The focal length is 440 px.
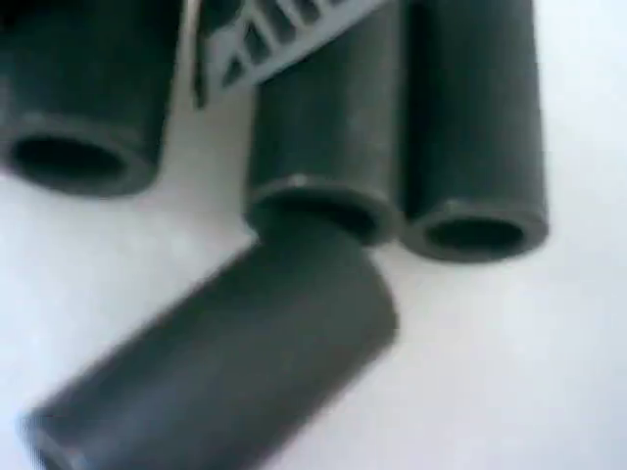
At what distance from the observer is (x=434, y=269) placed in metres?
0.138

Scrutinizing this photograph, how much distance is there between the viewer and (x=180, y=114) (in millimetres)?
133

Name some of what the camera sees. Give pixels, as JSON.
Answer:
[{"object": "crosswise sleeve", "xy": [236, 363]}]
